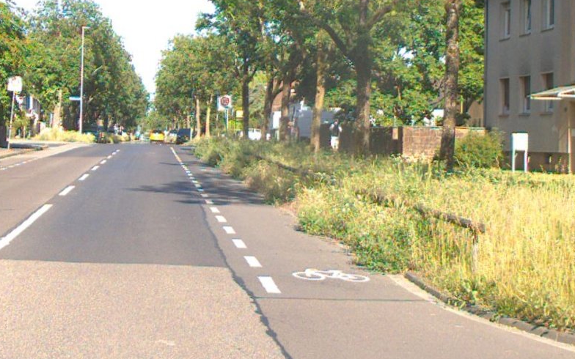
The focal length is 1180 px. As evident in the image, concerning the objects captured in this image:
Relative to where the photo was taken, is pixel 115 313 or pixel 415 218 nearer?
pixel 115 313

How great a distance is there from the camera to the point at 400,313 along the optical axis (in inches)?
377

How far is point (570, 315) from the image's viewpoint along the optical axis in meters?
9.07

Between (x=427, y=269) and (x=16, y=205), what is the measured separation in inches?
373

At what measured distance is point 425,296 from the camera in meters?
10.7

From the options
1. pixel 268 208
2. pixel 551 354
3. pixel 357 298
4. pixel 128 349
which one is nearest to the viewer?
pixel 128 349

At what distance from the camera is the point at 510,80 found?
1761 inches

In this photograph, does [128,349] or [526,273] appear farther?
[526,273]

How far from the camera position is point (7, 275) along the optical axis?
1073cm

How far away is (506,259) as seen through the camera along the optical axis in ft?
33.7

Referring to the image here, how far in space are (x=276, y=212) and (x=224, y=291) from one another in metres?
9.73

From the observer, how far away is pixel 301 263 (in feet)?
41.6

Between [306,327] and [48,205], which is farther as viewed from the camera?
[48,205]

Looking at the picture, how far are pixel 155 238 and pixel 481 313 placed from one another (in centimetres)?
575

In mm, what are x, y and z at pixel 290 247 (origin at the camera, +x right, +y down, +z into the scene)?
(32, 774, 14374)

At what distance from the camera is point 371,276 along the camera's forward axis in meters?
11.9

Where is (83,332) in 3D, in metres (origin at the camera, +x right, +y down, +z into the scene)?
(-1.41, 1.00, 8.11)

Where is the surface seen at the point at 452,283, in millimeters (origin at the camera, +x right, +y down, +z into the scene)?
(1399, 850, 10394)

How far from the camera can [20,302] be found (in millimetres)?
9333

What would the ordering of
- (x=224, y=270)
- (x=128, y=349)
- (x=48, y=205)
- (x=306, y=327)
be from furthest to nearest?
(x=48, y=205) → (x=224, y=270) → (x=306, y=327) → (x=128, y=349)

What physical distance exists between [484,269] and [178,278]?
2.75m

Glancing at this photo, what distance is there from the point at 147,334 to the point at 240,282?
2892 mm

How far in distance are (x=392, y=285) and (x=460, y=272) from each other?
0.68 metres
